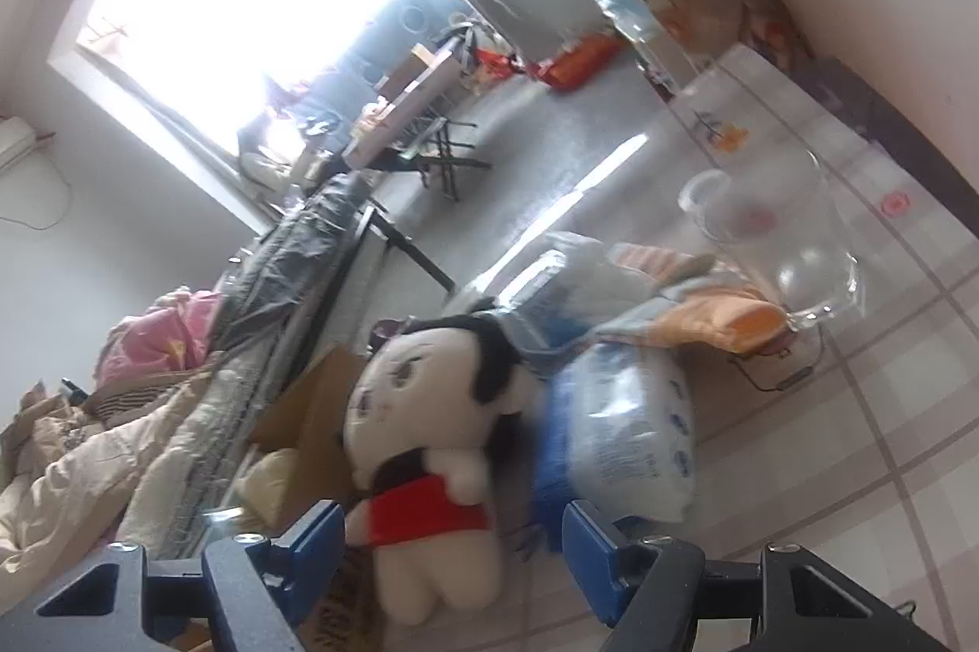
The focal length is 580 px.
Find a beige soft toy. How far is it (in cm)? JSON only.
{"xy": [426, 403], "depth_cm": 36.3}
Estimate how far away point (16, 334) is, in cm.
241.3
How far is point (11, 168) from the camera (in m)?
2.663
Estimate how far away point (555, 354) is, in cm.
37.5
